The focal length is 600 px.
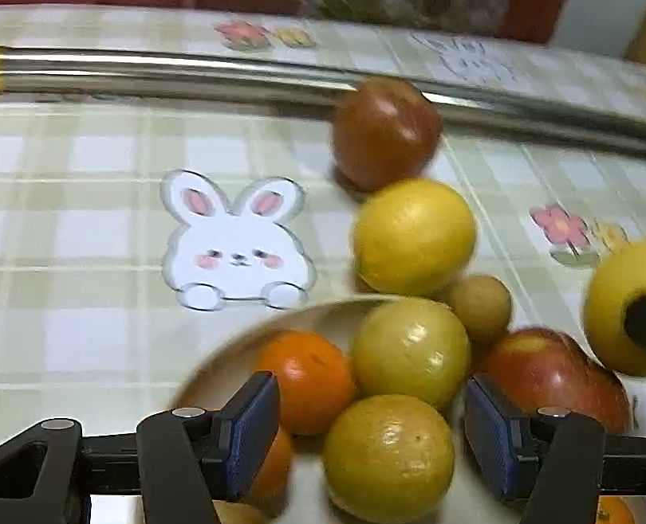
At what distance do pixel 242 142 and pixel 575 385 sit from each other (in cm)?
23.0

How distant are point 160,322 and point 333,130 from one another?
0.460ft

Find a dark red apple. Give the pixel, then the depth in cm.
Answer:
(384,134), 30.0 cm

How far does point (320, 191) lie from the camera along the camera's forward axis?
0.326 m

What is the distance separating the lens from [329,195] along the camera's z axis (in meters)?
0.326

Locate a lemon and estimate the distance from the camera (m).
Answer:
(414, 235), 0.252 m

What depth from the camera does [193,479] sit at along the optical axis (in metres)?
0.082

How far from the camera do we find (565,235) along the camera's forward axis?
349mm

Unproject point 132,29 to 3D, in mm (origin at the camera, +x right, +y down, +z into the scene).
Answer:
(-147, -174, 411)

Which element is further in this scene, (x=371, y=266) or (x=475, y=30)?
(x=475, y=30)

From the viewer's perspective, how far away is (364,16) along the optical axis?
708 millimetres

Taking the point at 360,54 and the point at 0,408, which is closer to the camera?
the point at 0,408

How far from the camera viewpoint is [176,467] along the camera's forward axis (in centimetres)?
8.6

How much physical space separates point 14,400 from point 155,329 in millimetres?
68

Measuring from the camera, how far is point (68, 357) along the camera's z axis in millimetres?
223

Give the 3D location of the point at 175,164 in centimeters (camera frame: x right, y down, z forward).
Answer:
(-8.1, -5.3, 31.5)

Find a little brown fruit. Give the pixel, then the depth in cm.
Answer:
(482, 306), 23.0 cm

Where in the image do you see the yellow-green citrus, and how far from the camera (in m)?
(388, 458), 0.176 m

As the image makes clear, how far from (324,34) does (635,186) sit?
27.9 cm

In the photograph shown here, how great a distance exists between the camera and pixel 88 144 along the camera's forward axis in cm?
31.1

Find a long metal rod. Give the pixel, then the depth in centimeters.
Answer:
(189,76), 34.4 centimeters

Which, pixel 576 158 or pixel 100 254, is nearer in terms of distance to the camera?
pixel 100 254
